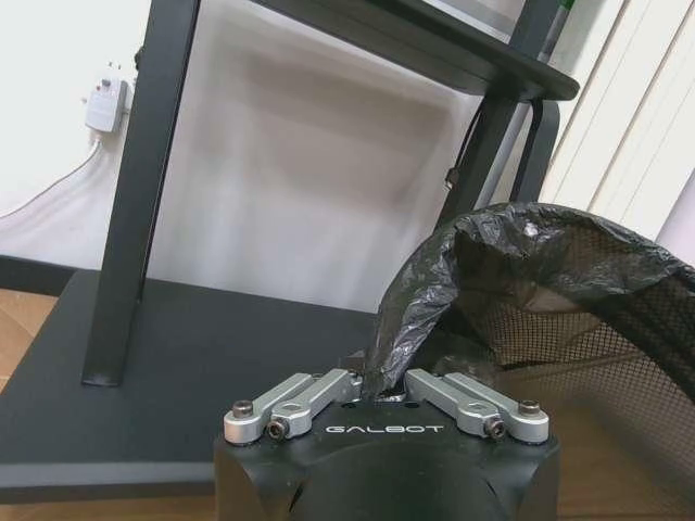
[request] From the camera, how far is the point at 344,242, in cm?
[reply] It's about 87.8 cm away.
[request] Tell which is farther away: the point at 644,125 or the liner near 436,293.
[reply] The point at 644,125, it's more distant.
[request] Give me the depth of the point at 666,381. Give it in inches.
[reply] It's roughly 9.5 in from the lens.
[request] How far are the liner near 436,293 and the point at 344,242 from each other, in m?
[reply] Best guess: 0.690 m.
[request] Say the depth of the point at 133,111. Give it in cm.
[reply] 43.8 cm.
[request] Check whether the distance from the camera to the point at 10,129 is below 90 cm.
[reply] yep
